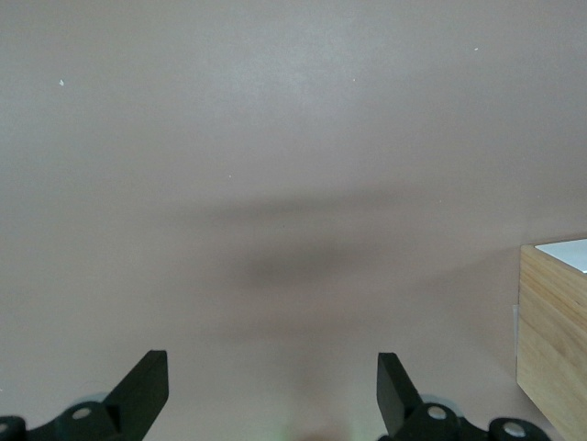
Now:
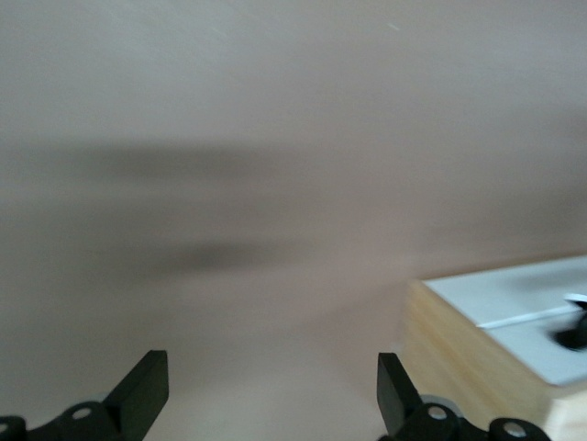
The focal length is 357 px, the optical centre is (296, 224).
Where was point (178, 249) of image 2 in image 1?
[334, 218]
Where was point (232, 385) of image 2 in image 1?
[373, 323]
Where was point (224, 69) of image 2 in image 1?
[359, 99]
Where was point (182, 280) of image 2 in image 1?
[338, 240]
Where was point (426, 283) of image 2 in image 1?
[536, 247]
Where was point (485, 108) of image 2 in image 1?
[576, 92]
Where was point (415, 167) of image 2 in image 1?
[511, 148]
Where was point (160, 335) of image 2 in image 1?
[324, 280]
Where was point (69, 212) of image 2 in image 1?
[272, 196]
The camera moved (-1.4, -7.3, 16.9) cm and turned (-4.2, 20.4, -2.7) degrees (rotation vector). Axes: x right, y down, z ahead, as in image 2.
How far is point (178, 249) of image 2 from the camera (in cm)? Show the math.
In image 1: (334, 218)
Lens distortion: small
Without the rotation = (334, 218) rotated by (4.2, -20.4, 2.7) degrees = (206, 190)
Parallax in y = 190 - 249 = -59 px
Pixels from centre = 190 - 224 = -34 px
Depth = (focal length × move down - pixels from centre × move ahead) / parallax = (357 × (-7.3) - (-34) × 16.9) / (-59) = (-2606.1 - (-574.6)) / (-59) = -2031.5 / (-59) = 34.4 cm
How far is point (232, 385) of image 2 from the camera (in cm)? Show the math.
In image 1: (373, 323)
Lens distortion: small
Without the rotation = (373, 323) rotated by (4.2, -20.4, 2.7) degrees = (240, 295)
Parallax in y = 295 - 385 = -90 px
Pixels from centre = 295 - 224 = 71 px
Depth = (focal length × move down - pixels from centre × move ahead) / parallax = (357 × (-7.3) - 71 × 16.9) / (-90) = (-2606.1 - 1199.9) / (-90) = -3806 / (-90) = 42.3 cm
